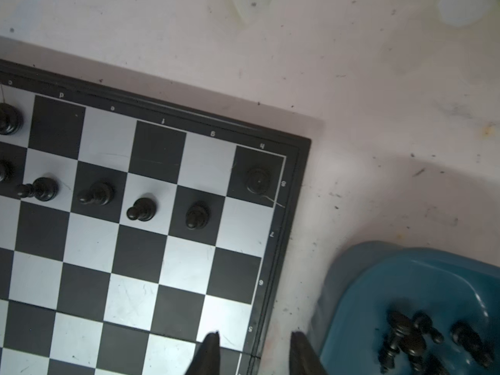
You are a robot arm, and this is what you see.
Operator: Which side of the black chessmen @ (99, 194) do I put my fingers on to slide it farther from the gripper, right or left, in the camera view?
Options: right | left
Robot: right
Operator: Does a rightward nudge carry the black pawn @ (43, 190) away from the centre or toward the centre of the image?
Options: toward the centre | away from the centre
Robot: toward the centre
